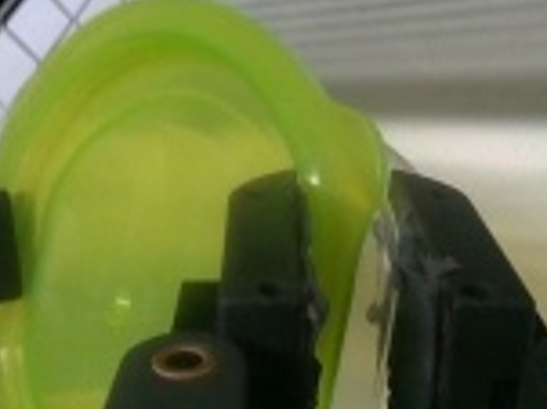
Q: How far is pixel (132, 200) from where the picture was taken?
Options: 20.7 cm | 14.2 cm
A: 14.2 cm
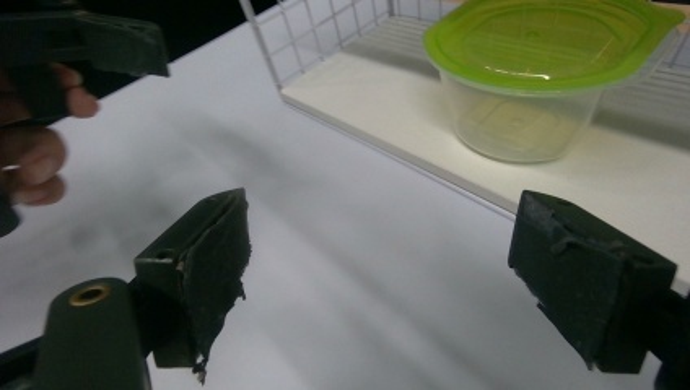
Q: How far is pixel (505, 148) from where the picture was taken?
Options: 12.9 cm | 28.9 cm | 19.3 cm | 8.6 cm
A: 19.3 cm
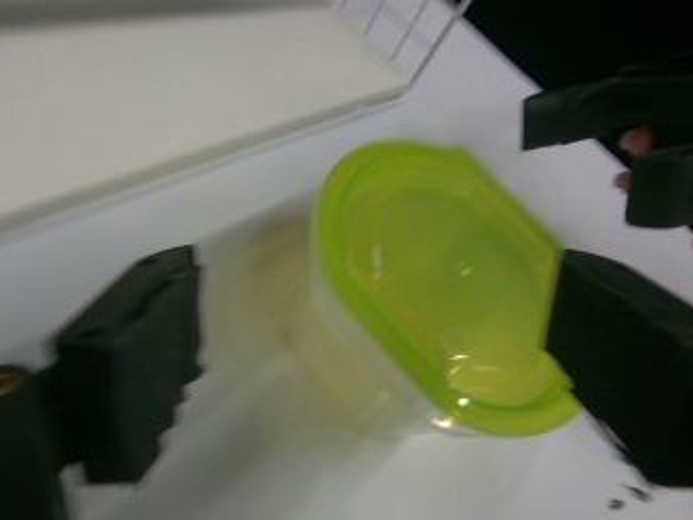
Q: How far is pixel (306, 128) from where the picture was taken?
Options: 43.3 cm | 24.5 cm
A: 24.5 cm
